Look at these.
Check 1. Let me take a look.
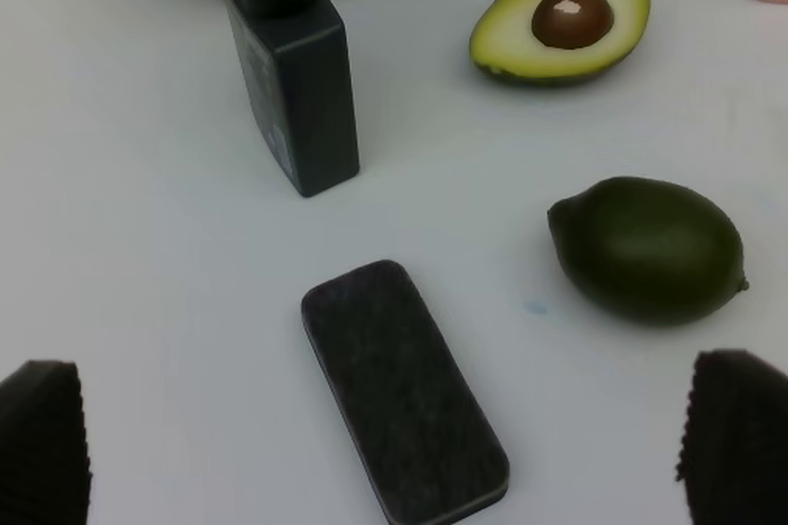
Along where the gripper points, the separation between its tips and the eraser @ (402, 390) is 8.5 inches.
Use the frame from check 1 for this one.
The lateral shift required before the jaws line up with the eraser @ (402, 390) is 0.7 inches right.
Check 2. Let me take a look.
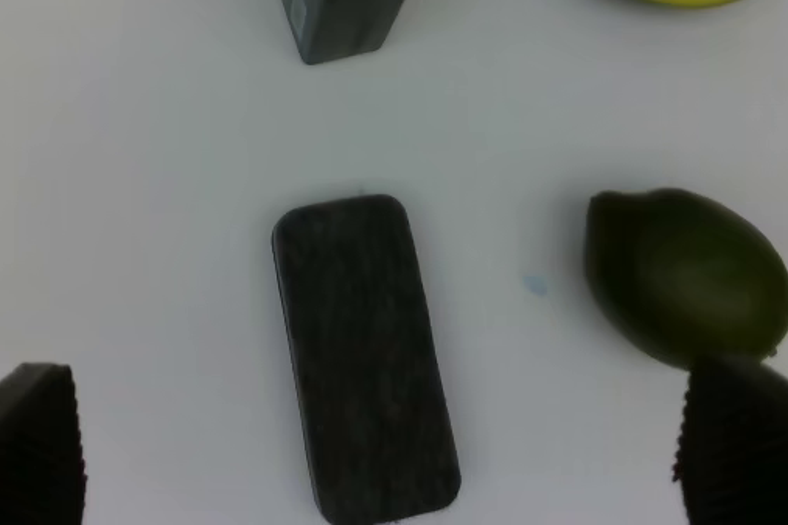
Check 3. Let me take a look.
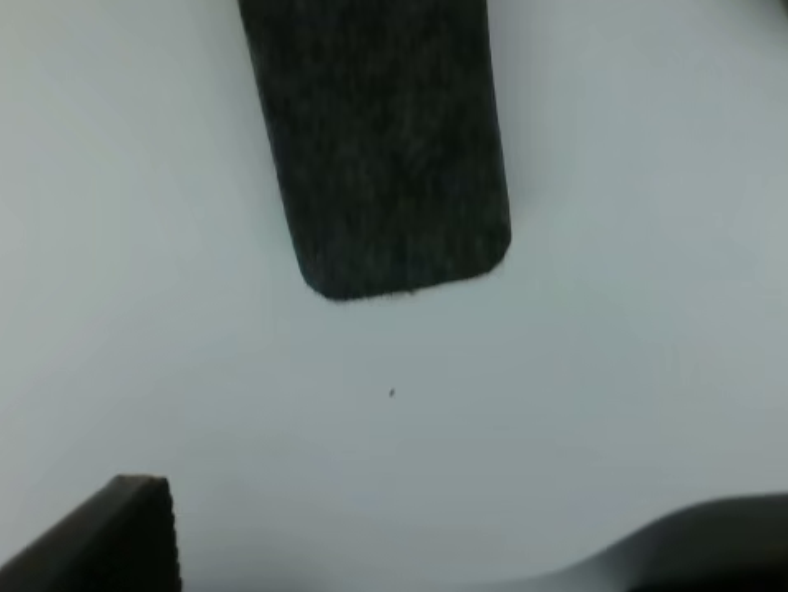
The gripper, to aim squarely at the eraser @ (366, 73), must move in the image up.
